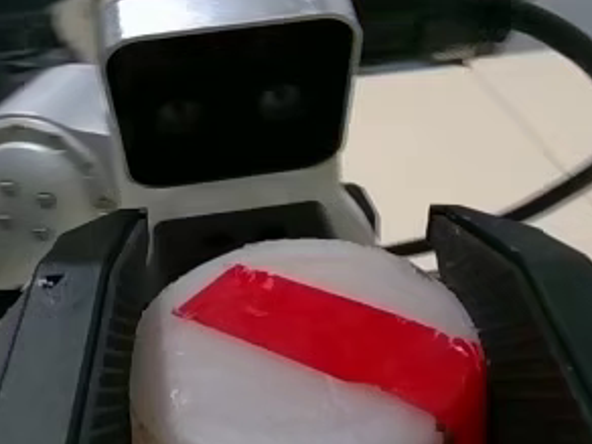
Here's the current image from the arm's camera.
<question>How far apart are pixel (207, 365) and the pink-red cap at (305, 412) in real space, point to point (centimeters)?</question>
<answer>1.1 cm</answer>
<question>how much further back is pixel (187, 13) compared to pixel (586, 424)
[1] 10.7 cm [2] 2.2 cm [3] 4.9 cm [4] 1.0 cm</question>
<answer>3</answer>
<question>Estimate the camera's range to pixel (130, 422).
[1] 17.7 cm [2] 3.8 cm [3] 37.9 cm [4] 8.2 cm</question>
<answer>4</answer>
